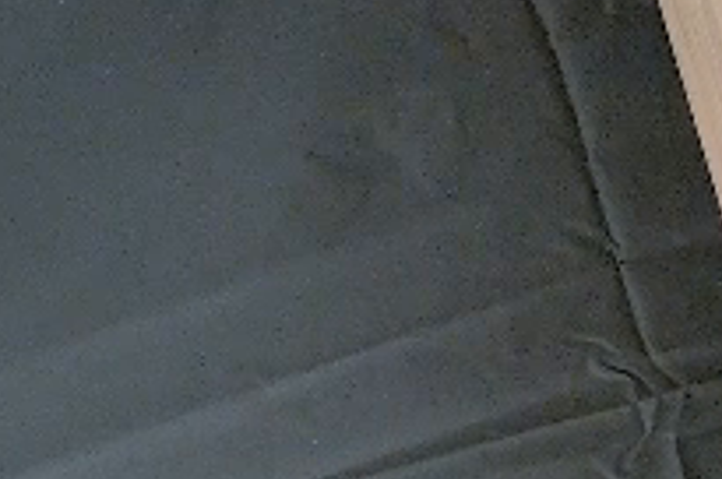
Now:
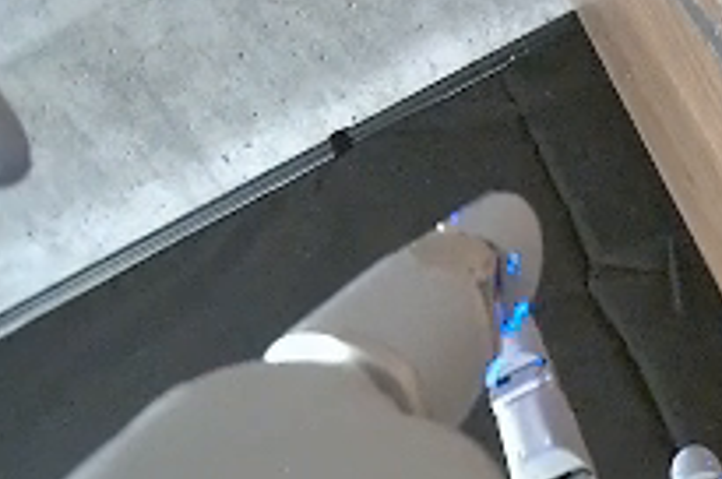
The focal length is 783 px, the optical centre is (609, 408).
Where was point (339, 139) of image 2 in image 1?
out of view
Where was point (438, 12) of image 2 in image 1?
out of view
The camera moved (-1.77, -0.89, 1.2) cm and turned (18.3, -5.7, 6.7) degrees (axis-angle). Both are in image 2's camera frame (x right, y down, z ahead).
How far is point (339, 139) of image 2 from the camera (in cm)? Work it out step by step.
Same point in image 1: out of view, so can't triangulate
Depth ≈ 95.9 cm
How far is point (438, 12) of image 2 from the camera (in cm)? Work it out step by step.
Same point in image 1: out of view, so can't triangulate
Depth ≈ 92.1 cm
